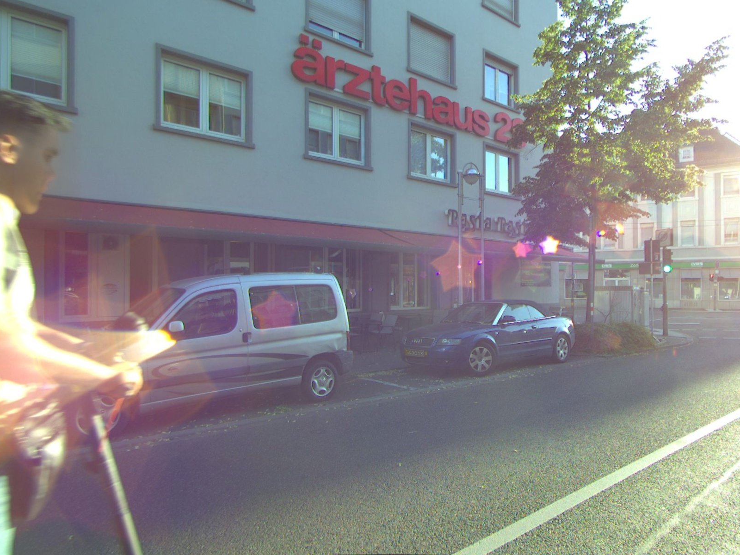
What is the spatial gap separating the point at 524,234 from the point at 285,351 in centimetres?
980

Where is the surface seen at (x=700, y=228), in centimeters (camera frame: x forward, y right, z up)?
(3594, 2698, 383)

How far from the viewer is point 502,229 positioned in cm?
1594

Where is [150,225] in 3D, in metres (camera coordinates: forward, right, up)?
(7.60, -3.57, 0.82)

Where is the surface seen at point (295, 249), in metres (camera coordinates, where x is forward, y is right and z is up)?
(11.20, -1.80, 0.66)

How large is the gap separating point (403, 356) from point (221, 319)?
371cm

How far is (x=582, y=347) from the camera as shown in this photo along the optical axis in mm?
11103

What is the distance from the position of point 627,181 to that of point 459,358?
6734mm

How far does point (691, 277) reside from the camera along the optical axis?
40068 mm

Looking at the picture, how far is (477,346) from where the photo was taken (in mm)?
8689

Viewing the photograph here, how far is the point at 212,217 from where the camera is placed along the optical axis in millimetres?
9221

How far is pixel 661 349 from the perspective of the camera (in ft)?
36.2

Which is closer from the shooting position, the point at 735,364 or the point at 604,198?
the point at 735,364

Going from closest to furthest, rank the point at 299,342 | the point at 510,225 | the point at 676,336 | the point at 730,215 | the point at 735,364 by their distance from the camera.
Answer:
the point at 299,342 < the point at 735,364 < the point at 676,336 < the point at 510,225 < the point at 730,215

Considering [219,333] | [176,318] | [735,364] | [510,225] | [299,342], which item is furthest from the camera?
[510,225]

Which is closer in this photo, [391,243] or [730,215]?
[391,243]

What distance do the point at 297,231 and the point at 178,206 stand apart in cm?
252

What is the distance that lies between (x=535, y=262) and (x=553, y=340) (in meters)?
8.06

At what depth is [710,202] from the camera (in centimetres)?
3563

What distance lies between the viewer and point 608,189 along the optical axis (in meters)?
12.3

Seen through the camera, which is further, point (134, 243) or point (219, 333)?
point (134, 243)

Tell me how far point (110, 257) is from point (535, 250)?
1129 cm

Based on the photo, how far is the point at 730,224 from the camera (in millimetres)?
35176
